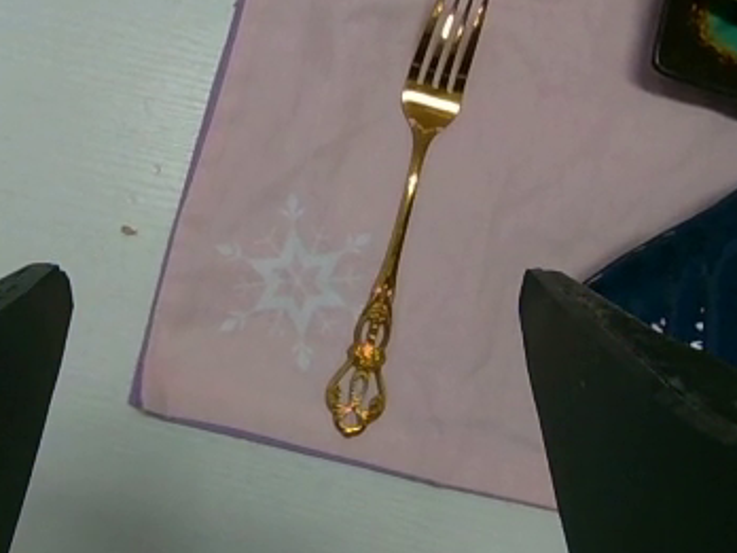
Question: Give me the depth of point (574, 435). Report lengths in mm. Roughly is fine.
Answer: 126 mm

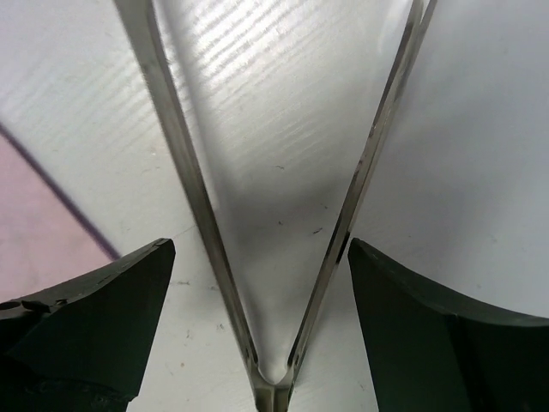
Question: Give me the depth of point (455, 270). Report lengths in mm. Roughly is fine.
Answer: 168 mm

